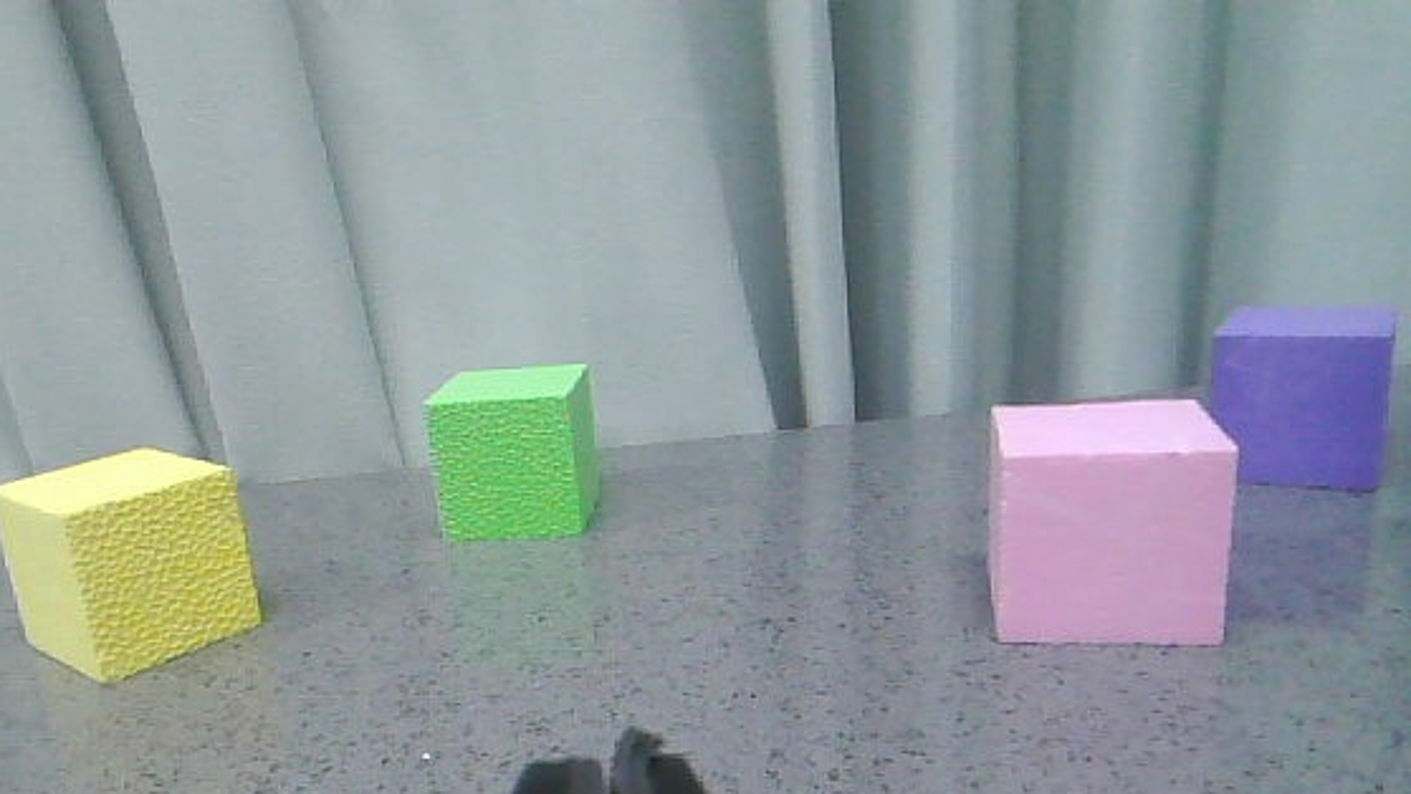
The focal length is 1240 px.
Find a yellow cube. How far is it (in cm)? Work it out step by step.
Position in the image: (125, 560)
Opposite edges: (13, 595), (245, 533)
Apparent size = √((245 - 13)² + (595 - 533)²) = 240 px
Actual size ≈ 8.6 cm
Depth = focal length × actual size / apparent size = 1240 × 8.6 / 240 = 44.4 cm
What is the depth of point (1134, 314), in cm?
64.4
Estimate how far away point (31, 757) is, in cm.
36.9
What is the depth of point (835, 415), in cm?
65.2
